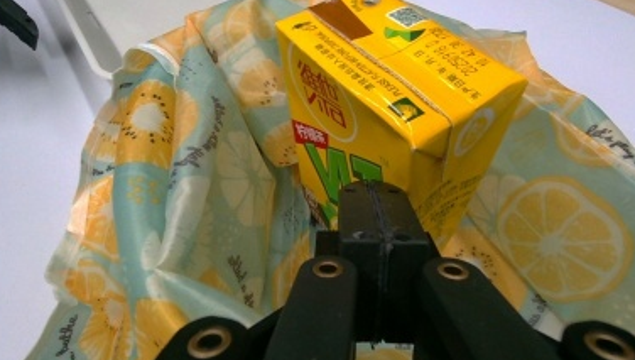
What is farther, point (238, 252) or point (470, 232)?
point (470, 232)

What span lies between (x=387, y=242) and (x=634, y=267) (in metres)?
0.107

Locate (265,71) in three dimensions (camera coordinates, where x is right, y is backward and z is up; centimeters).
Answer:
(-2.3, -16.4, 4.8)

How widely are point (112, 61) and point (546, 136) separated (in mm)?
282

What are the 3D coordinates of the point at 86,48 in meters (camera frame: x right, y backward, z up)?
(-0.145, -0.235, 0.083)

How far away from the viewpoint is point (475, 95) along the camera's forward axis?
0.294ft

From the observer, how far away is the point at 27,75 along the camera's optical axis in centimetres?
28.8

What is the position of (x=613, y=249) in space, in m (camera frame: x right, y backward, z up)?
(0.102, -0.121, -0.024)

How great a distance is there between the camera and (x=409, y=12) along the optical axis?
0.114 metres

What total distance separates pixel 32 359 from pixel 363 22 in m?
0.141

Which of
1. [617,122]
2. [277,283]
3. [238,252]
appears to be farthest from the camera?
[617,122]

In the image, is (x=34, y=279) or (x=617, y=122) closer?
(x=34, y=279)

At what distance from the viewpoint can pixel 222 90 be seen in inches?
5.88

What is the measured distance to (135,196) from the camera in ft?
0.369

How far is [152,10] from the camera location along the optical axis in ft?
1.075

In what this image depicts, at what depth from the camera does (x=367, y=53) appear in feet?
0.348

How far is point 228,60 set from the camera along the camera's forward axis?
0.165m

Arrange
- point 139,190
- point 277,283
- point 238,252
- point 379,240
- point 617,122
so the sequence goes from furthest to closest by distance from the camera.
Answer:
point 617,122
point 277,283
point 238,252
point 139,190
point 379,240

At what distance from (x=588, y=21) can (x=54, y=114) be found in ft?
1.338

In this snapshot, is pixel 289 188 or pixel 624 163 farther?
pixel 289 188

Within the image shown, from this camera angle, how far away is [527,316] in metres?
0.153

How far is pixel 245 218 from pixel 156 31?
0.236 m

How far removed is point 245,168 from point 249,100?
0.110ft
